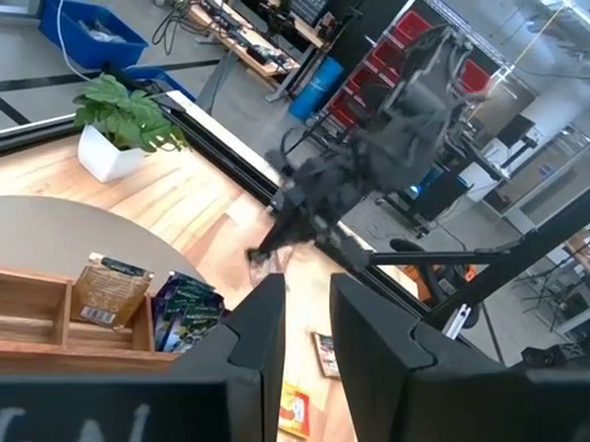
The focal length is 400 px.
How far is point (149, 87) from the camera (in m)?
2.399
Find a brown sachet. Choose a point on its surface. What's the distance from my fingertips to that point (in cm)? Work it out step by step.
Where the fingertips would meet: at (309, 294), depth ~ 11.0 cm
Brown sachet: at (111, 289), depth ~ 38.5 cm
Ahead = object depth - fingertip depth = 38.5 - 11.0 = 27.5 cm
Right of the fingertips ~ -16.6 cm
Down from the fingertips ~ 4.4 cm
Straight-line distance = sqrt(ahead**2 + right**2 + down**2) = sqrt(27.5**2 + (-16.6)**2 + 4.4**2) = 32.4 cm
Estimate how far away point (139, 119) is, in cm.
51.2
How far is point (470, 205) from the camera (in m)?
4.928
